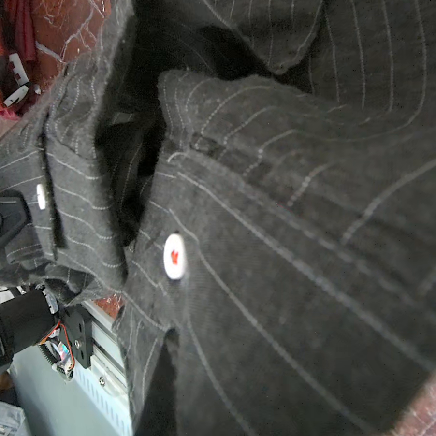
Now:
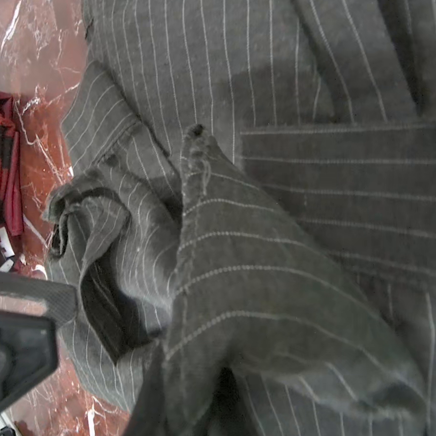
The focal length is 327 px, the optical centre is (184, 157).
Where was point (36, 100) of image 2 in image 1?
out of view
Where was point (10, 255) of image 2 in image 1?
[24, 82]
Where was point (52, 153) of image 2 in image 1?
out of view
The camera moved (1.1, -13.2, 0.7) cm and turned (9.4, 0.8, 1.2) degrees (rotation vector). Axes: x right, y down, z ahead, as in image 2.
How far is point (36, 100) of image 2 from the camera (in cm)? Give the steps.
In image 1: out of view, so can't triangulate
Depth ≈ 37.5 cm
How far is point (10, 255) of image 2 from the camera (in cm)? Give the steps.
In image 1: (24, 82)
Lens distortion: small, but non-square pixels can throw off triangulation
Depth ≈ 41.1 cm
